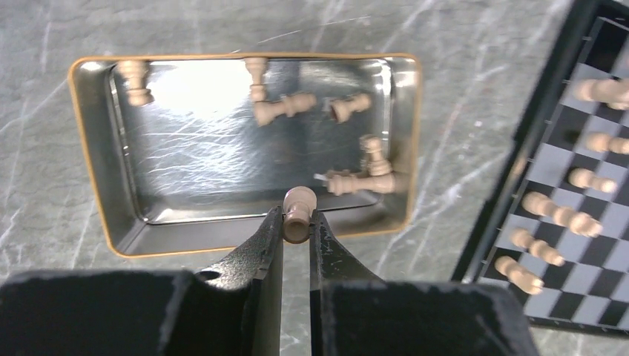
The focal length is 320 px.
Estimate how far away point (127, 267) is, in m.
0.25
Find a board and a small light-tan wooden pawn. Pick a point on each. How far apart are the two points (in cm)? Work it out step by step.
Board: pixel (581, 302), depth ≈ 31.8 cm
Small light-tan wooden pawn: pixel (132, 70), depth ≈ 19.5 cm
Gap across the image ≈ 42.5 cm
Depth gap = 31.8 − 19.5 = 12.3 cm
Straight-line distance = √(gap across the image² + depth gap²) = √(42.5² + 12.3²) = 44.2 cm
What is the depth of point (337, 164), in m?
0.25
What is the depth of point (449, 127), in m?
0.26
